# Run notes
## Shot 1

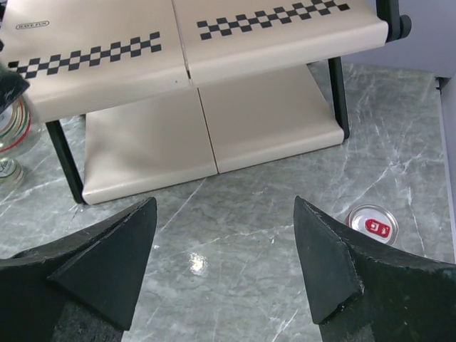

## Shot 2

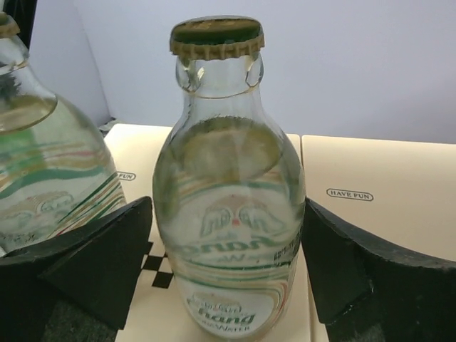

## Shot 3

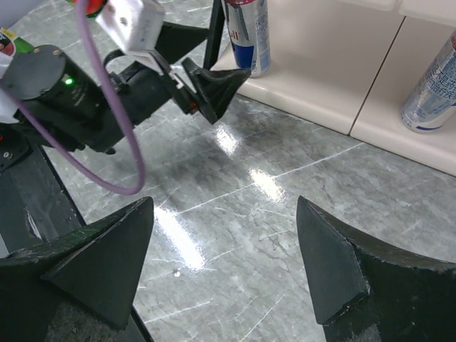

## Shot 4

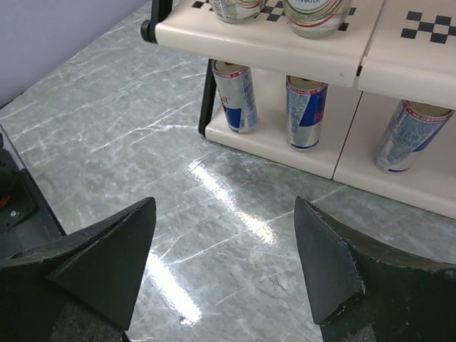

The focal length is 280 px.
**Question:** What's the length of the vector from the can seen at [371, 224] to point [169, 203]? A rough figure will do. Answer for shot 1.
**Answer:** 326 mm

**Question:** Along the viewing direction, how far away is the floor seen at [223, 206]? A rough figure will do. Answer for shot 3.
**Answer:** 394 mm

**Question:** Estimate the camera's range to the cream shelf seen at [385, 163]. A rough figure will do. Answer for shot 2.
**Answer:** 272 mm

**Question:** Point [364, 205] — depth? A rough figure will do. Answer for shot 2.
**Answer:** 239 mm

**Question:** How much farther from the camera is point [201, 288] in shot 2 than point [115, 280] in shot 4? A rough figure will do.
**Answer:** 21 mm

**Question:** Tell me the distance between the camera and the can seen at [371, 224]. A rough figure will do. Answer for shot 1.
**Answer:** 430 mm

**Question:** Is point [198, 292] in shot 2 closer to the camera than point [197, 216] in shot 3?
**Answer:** yes

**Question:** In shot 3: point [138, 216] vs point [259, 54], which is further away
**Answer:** point [259, 54]

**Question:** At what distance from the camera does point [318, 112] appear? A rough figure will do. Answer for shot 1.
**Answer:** 512 mm

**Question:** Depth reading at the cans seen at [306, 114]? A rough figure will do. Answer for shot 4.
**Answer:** 367 mm

